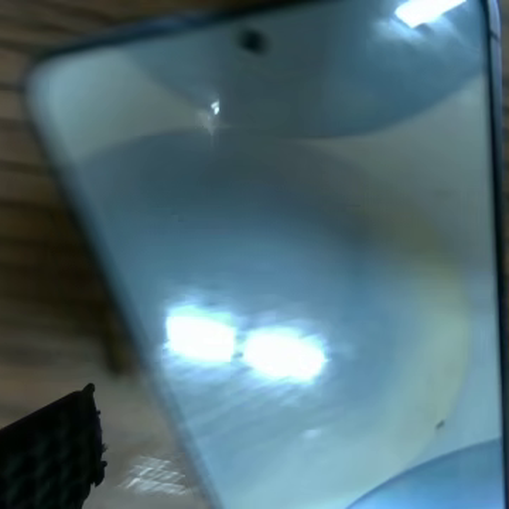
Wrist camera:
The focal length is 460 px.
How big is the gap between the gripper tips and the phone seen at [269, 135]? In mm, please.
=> 57
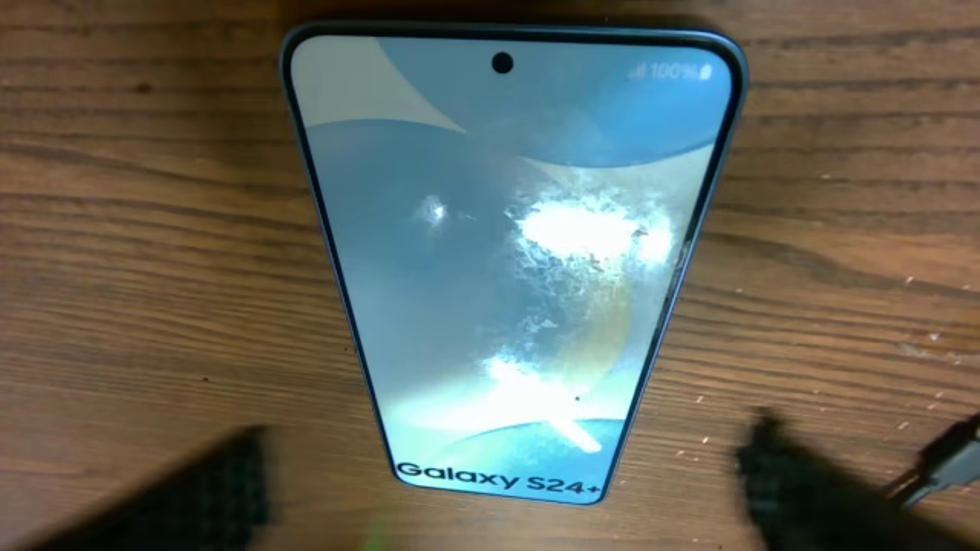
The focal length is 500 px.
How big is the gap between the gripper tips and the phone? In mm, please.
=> 57
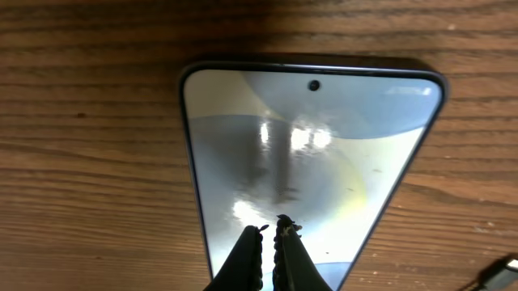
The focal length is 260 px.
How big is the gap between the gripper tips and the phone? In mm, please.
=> 45
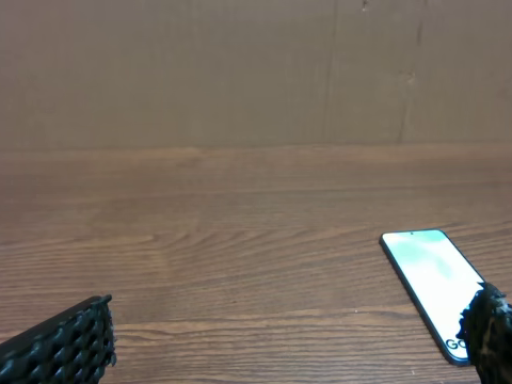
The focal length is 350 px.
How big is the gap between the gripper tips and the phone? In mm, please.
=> 285
